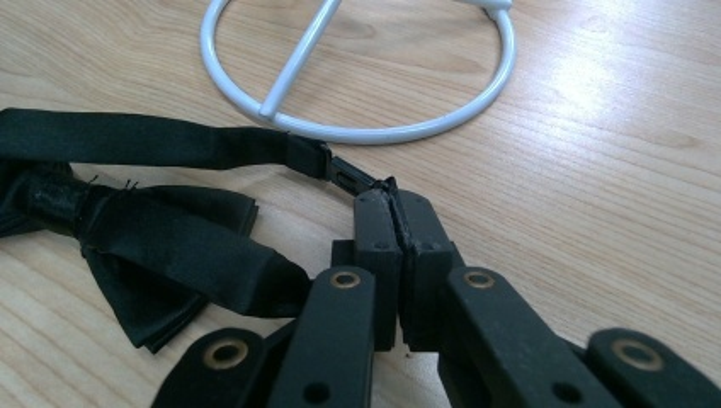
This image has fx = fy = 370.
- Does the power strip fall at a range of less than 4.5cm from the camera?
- power strip not visible
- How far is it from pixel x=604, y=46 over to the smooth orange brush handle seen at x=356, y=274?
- not found
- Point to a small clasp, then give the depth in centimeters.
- x=344, y=174, 10.4cm
